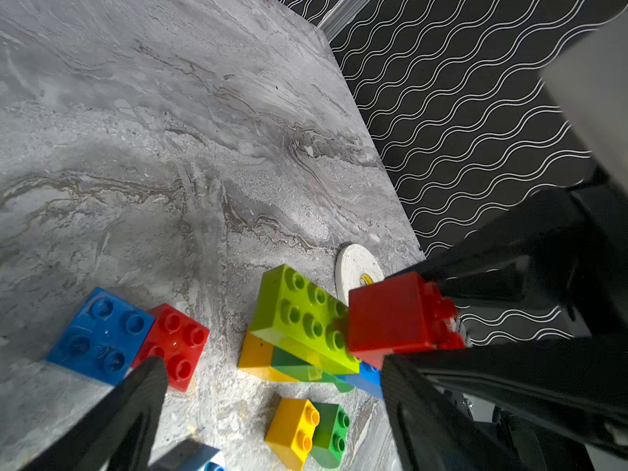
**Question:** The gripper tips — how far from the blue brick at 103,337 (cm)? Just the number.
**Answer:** 8.2

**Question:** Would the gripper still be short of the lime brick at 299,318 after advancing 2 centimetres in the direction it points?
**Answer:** yep

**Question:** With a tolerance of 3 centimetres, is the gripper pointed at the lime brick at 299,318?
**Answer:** yep

